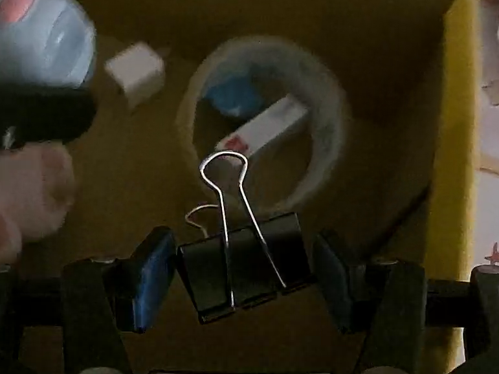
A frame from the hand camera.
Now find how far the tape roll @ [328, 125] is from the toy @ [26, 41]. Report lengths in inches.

6 inches

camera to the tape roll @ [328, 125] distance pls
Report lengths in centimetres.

24 centimetres

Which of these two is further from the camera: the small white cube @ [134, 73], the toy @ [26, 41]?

The small white cube

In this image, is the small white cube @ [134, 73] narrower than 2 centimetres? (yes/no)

No

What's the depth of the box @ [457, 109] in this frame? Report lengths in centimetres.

17 centimetres

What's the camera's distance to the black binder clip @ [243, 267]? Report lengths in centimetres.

13 centimetres

